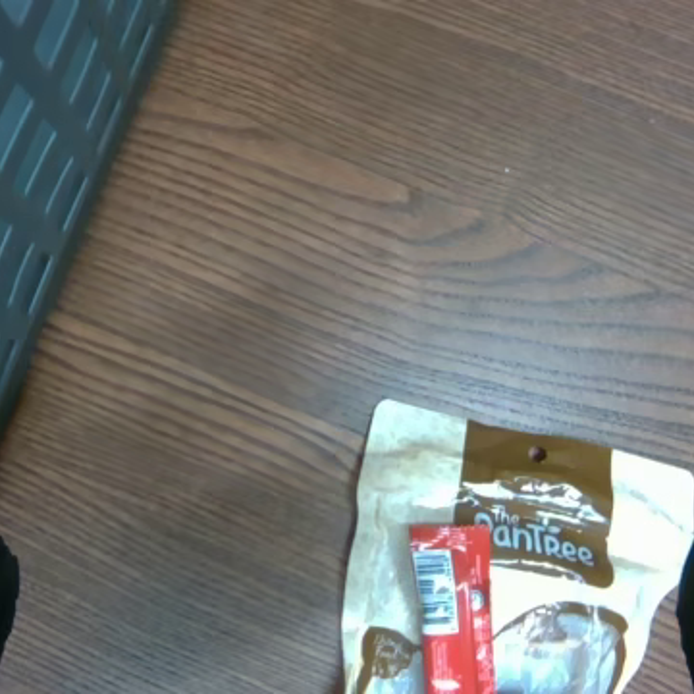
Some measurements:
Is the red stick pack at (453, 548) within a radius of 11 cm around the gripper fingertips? No
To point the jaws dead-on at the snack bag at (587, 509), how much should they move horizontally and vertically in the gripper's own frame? Go 11.1 cm right and 11.4 cm down.
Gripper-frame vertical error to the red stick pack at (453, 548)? It's 11.7 cm down in the gripper's frame.
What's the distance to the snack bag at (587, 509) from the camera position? Close to 27.7 cm.
